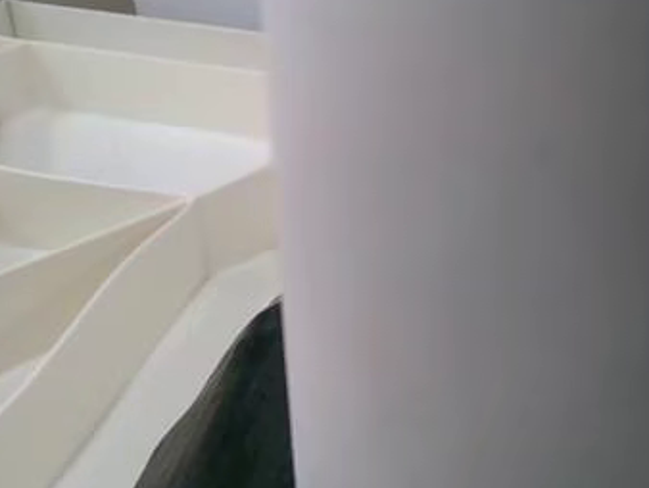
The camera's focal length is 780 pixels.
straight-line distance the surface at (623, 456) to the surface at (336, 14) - 4 cm
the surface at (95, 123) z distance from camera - 37 cm
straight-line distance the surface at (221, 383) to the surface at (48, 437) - 15 cm
